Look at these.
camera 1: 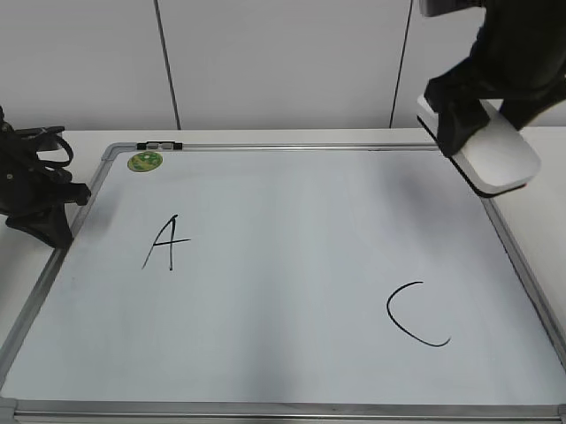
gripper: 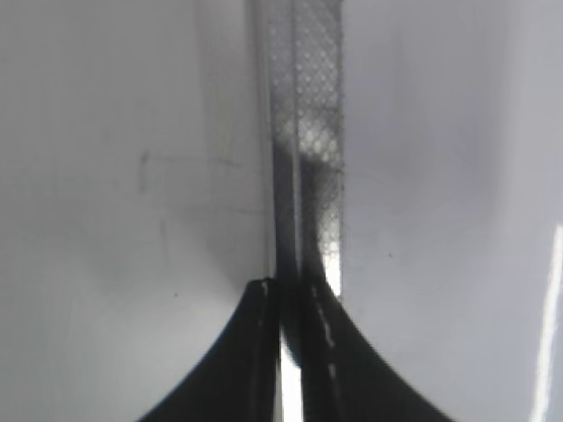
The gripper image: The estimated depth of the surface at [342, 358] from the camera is 8 cm.
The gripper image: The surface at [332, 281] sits 13 cm from the camera.
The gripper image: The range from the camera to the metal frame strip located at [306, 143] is 11 cm.
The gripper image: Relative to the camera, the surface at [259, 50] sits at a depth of 11 cm.
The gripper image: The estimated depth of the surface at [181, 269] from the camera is 12 cm.
